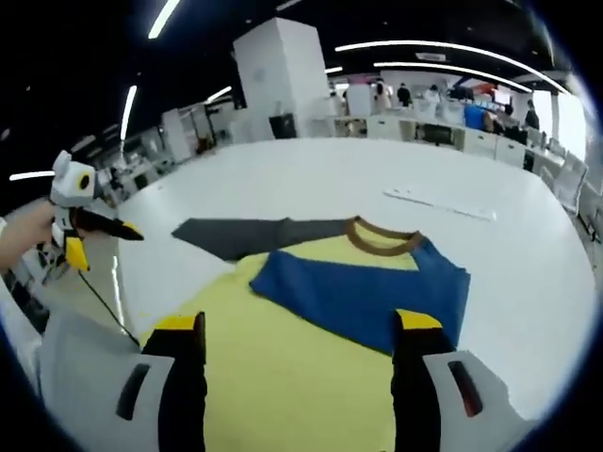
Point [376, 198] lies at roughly 17.3 inches from the camera.
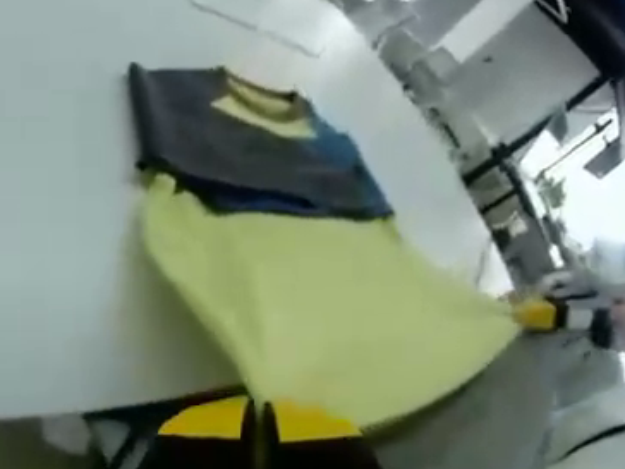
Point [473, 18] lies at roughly 140.3 inches from the camera.
